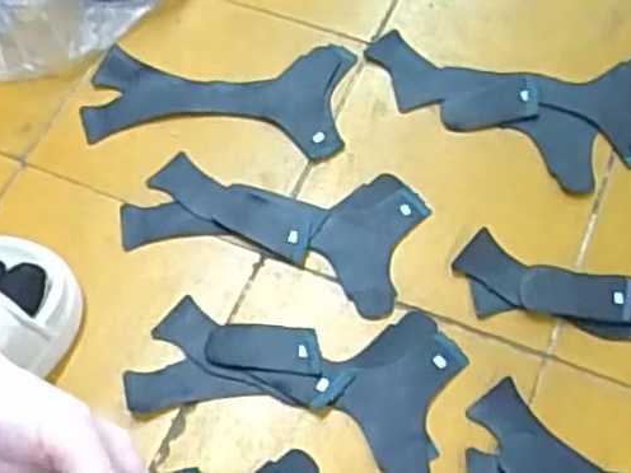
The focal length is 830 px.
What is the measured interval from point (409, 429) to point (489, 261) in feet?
0.406

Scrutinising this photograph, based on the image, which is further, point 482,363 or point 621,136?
point 621,136

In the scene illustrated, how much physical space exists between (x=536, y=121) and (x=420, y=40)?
4.43 inches

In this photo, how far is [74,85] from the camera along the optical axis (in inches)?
25.55

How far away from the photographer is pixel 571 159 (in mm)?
582

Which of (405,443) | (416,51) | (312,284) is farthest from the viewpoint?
(416,51)

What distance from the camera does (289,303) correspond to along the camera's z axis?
21.79 inches

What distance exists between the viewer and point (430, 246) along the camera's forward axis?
22.13 inches

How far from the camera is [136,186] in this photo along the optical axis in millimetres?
606

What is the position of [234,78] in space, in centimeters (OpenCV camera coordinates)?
(-6.2, -12.1, 63.8)

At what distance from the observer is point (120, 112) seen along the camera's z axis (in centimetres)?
63.6

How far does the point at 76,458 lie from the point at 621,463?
32.1 cm

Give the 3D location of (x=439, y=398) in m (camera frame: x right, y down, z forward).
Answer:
(0.077, 0.101, 0.514)

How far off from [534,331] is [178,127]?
0.298 metres

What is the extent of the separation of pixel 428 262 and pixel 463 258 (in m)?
0.024

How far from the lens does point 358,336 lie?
0.537m

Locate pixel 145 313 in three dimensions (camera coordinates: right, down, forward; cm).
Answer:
(-11.4, 5.2, 55.9)

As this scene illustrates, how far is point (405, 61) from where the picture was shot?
0.633m

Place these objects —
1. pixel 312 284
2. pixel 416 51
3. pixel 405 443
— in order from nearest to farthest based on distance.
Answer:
pixel 405 443
pixel 312 284
pixel 416 51

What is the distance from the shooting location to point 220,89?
2.076 ft

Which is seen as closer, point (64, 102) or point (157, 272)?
point (157, 272)

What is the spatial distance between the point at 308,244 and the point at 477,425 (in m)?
0.165

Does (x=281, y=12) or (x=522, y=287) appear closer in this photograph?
(x=522, y=287)
